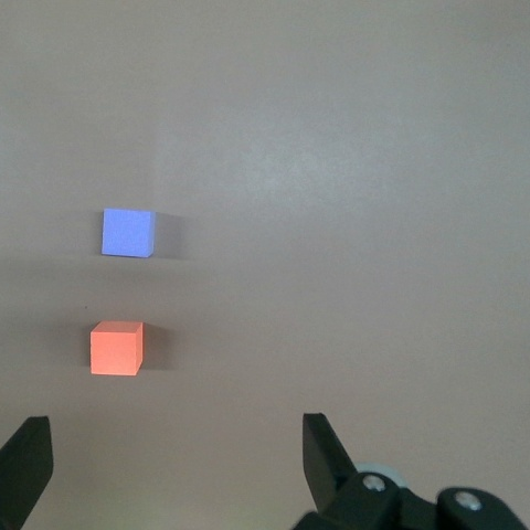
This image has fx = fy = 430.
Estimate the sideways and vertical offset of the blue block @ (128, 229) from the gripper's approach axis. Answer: The in-plane displacement from the gripper axis to the blue block @ (128, 229) amounts to 8.6 cm to the left and 6.3 cm up.
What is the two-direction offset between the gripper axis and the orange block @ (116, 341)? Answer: The gripper should go 10.7 cm to the left and 9.0 cm down.
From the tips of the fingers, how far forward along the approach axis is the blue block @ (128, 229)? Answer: Around 40.2 cm to go.
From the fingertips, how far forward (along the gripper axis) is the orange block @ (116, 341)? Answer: 40.9 cm more.
